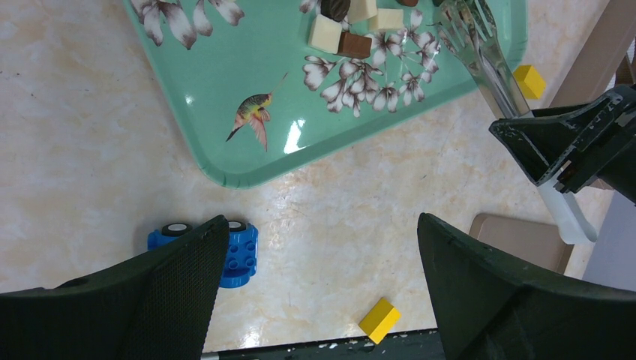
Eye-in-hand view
toward the yellow block at (380, 319), the camera-relative depth direction for the tray at (223, 45): farther
The vertical direction in the picture that takes the brown chocolate cube at (354, 46) to the yellow block at (380, 319) is down.
Left/right direction to push the yellow block at (380, 319) to the tray at (223, 45): left.
Best lateral move for the gripper to clear the brown chocolate cube at (354, 46): left.
The way the tray at (223, 45) must go, vertically in the frame, to land at the yellow block at (380, 319) is down.
